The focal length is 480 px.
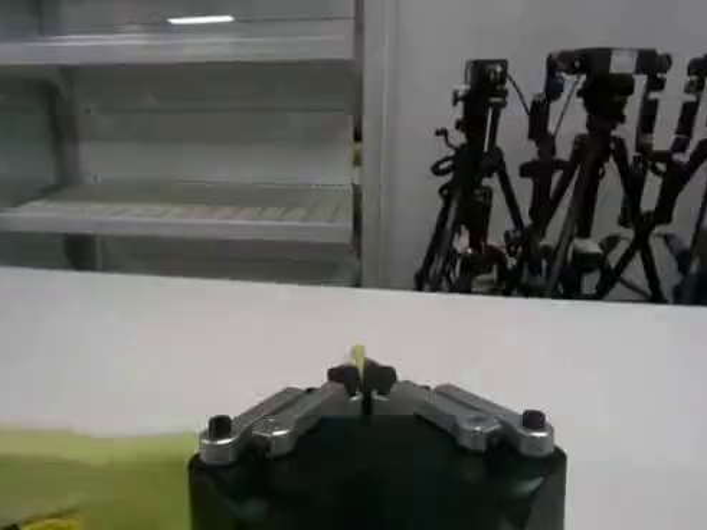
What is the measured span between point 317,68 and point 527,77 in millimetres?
606

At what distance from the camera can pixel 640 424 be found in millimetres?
333

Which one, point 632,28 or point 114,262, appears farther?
point 114,262

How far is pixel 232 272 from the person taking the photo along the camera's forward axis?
143.8 cm

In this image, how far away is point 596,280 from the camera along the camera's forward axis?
1156mm

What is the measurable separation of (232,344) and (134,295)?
0.563 ft

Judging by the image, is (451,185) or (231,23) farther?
(231,23)

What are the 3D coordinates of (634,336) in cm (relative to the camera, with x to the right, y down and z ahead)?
(26.4, 6.7, 44.6)

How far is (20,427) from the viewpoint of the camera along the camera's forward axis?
32.6 cm

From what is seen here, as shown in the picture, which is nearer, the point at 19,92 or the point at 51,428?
the point at 51,428

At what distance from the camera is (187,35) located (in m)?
1.236

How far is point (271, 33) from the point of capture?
1.258m

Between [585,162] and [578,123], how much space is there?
277 mm

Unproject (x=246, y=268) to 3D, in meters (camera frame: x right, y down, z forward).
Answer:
(-0.320, 0.011, 1.430)

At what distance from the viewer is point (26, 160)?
1.267m

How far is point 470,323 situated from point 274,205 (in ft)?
2.618

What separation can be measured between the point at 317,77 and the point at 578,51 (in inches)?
24.50

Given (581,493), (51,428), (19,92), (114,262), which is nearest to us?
(581,493)

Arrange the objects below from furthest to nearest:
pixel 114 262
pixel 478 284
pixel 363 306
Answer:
1. pixel 114 262
2. pixel 478 284
3. pixel 363 306

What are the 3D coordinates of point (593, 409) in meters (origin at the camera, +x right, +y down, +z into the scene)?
(0.176, 0.106, 0.347)

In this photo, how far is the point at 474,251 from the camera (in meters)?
1.005

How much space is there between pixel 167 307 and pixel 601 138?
0.954 m

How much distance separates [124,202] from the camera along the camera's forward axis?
1.199m
